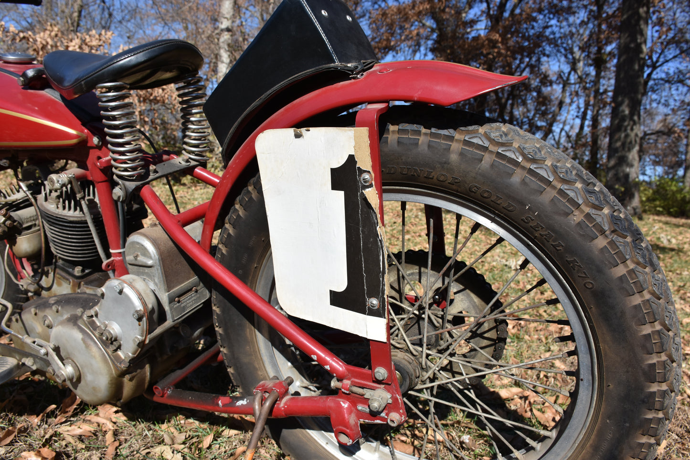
Operator: Can u tell how long the chrome spring coil seen at (122,130) is
Measure in mm. Digits only.
Robot: 152
Operator: What would the metal data plate seen at (324,227) measure tip to tip, in mm? Digits only.
Robot: 271
Operator: Which object lies further away from the lens, the metal data plate seen at (324,227) or the engine crankcase seen at (98,337)?
Robot: engine crankcase
Operator: teleop here, will the chrome spring coil seen at (122,130) fit between the pads at 70 millimetres open?
Robot: yes
Operator: teleop here, will the engine crankcase seen at (98,337) fit between the pads at 100 millimetres open?
Robot: no
